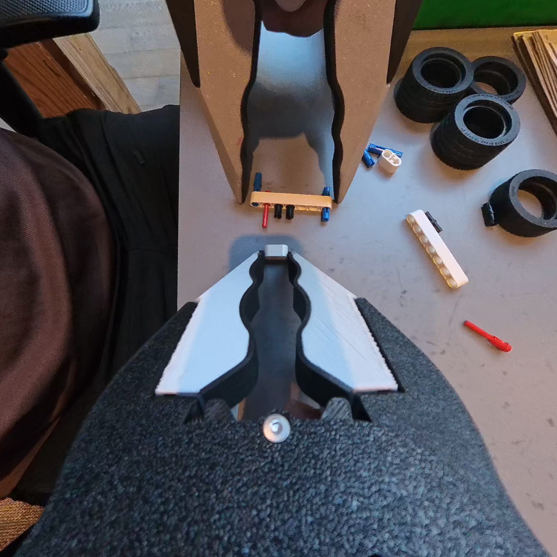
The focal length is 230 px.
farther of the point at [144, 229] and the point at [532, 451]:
The point at [144, 229]
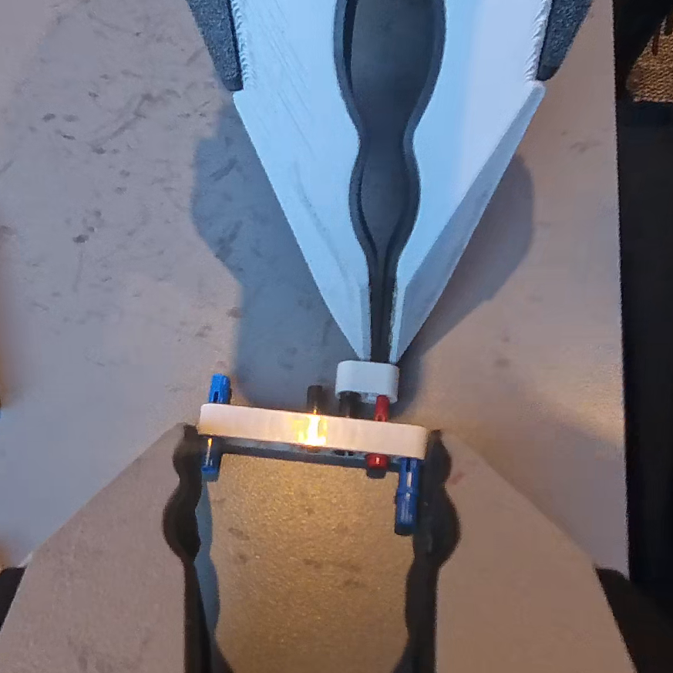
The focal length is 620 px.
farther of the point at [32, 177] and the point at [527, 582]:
The point at [32, 177]
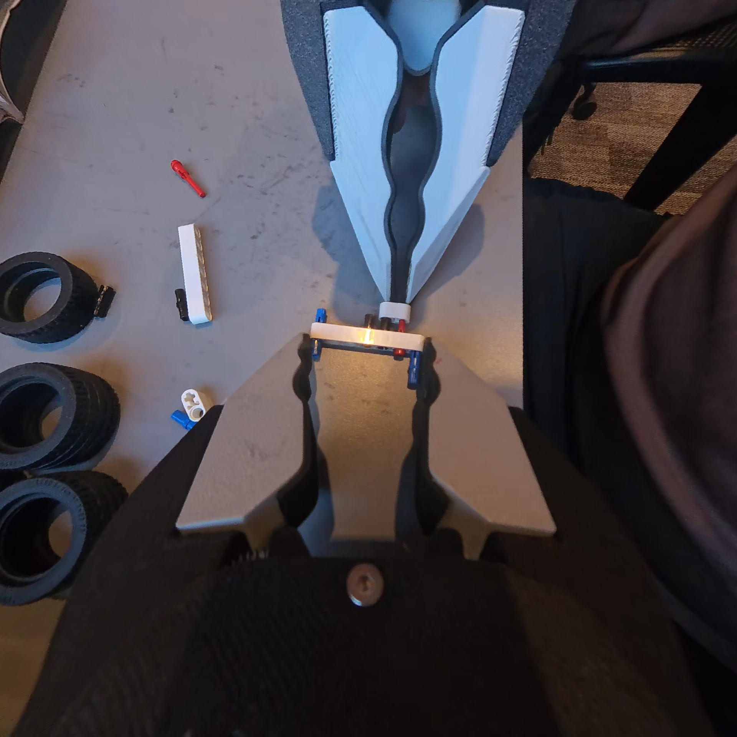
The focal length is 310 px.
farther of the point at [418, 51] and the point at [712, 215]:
The point at [712, 215]
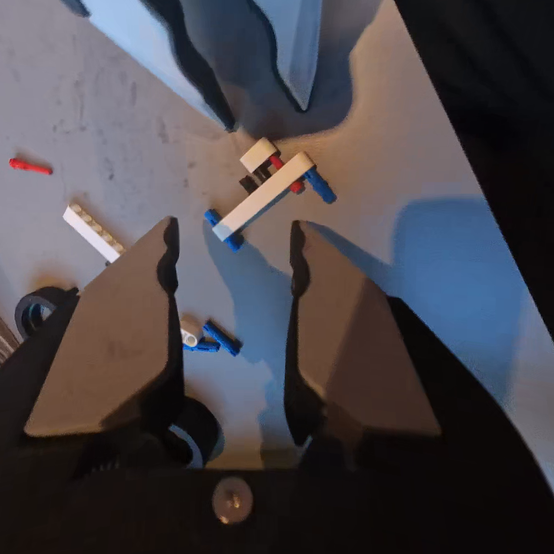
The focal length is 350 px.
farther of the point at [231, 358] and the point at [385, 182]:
The point at [231, 358]
